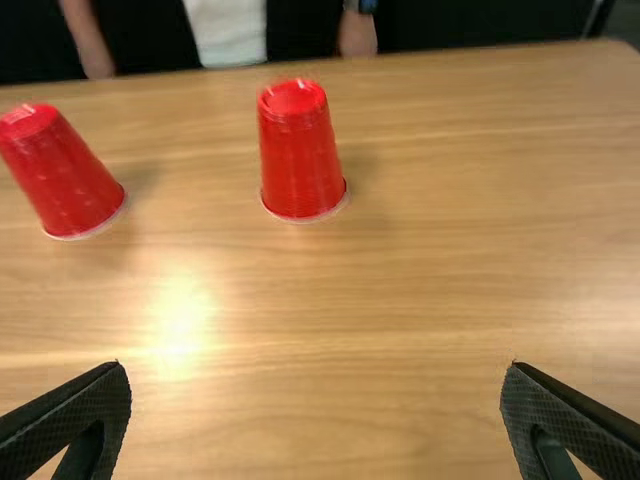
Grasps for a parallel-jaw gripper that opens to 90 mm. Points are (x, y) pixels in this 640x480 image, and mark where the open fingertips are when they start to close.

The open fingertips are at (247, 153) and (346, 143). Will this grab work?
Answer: No

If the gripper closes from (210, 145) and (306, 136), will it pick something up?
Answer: No

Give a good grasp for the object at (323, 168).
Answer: [[247, 138], [342, 126]]

